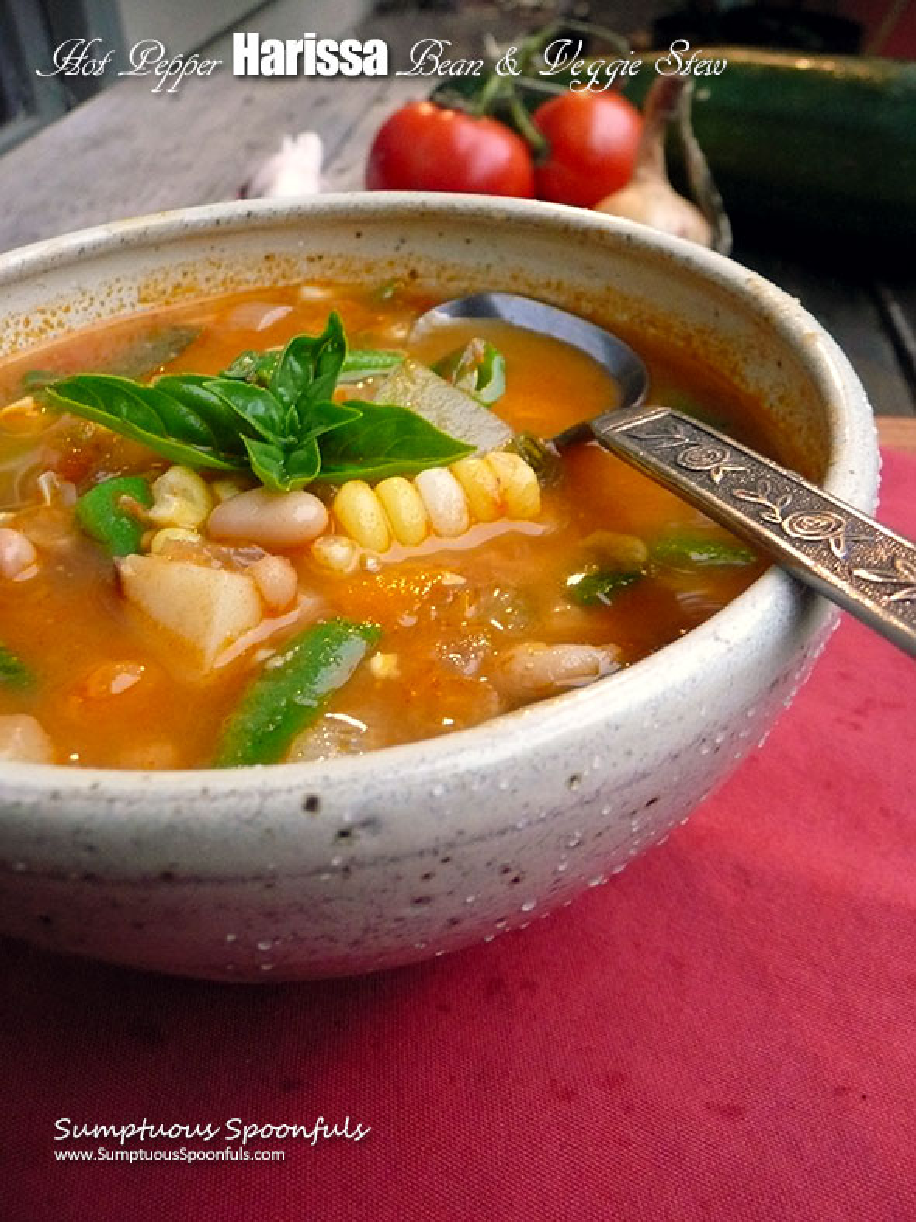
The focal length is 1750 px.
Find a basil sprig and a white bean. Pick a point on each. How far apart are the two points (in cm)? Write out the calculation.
Basil sprig: pixel (266, 416), depth: about 28.1 cm
White bean: pixel (551, 668), depth: about 26.1 cm
Difference across the image: about 6.0 cm
Depth difference = 28.1 - 26.1 = 2.0 cm
Total distance = sqrt(difference across the image^2 + depth difference^2) = sqrt(6.0^2 + 2.0^2) = 6.3 cm
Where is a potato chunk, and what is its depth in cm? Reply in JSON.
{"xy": [193, 601], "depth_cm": 27.1}
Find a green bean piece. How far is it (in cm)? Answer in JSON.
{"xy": [294, 691], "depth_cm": 26.0}
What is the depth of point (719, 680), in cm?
22.2
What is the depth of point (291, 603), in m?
0.28
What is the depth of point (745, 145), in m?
0.59
